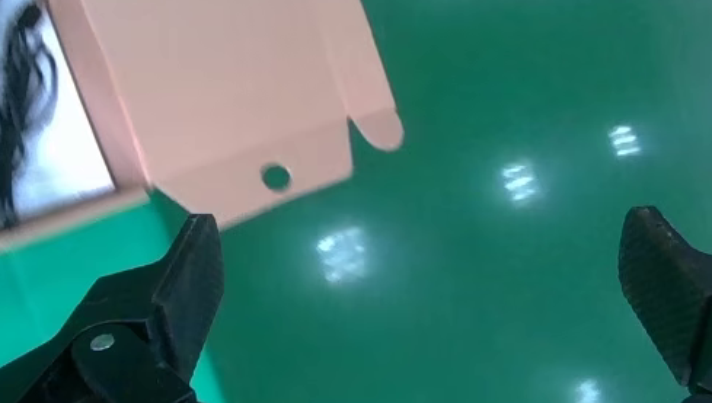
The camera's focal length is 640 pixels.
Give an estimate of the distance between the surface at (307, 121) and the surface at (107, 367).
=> 43.1cm
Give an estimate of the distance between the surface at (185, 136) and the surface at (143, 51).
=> 6.5cm
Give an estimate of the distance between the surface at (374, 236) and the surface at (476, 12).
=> 32.1cm
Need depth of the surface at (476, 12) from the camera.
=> 76.0cm
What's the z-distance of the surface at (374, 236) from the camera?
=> 62.6cm
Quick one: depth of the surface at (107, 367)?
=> 9.7cm
